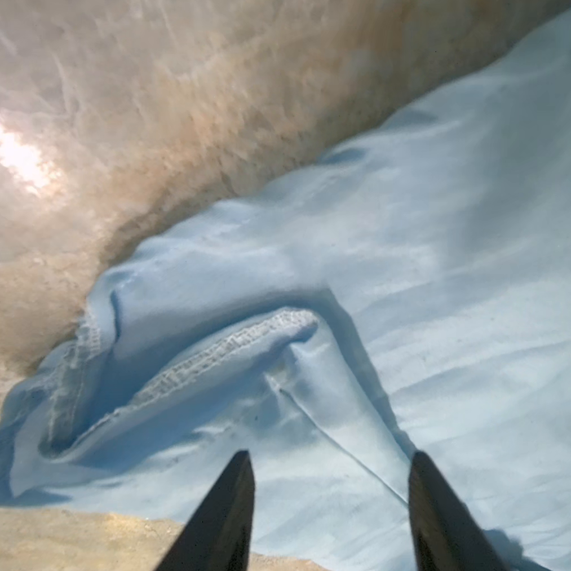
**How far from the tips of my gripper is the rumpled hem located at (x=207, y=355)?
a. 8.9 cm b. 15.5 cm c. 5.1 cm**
c

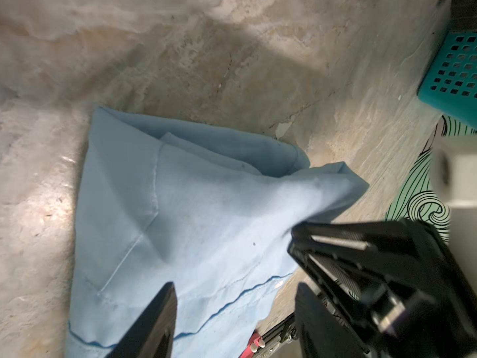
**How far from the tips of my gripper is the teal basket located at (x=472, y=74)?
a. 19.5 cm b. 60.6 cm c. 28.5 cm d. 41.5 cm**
d

